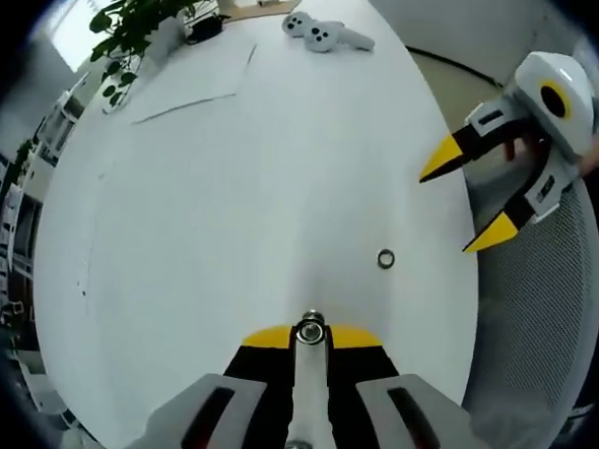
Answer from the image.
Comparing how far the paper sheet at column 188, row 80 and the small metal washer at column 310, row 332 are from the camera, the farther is the paper sheet.
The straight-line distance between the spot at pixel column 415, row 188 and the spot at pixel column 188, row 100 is 38.6 centimeters.
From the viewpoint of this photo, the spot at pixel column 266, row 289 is 20.3 centimeters away.
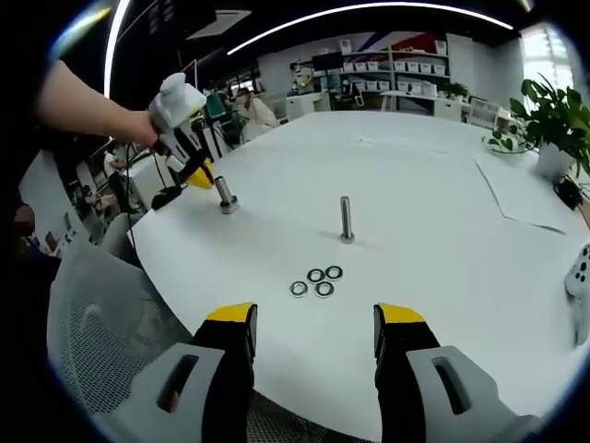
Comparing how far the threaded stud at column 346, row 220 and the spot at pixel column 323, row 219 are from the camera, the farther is the spot at pixel column 323, row 219.
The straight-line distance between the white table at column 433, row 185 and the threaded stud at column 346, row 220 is 22.1 centimeters.
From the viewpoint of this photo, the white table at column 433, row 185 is 30.3 centimeters away.
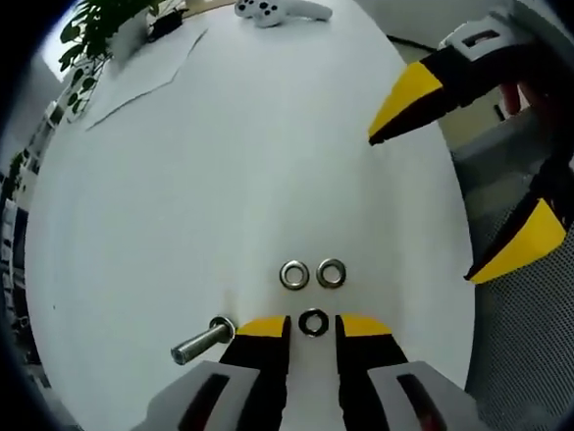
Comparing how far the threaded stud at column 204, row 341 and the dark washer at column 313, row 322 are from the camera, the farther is the dark washer.
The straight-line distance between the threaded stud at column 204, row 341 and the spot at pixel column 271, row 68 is 26.1 centimeters.
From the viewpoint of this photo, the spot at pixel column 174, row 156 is 17.5 centimeters away.
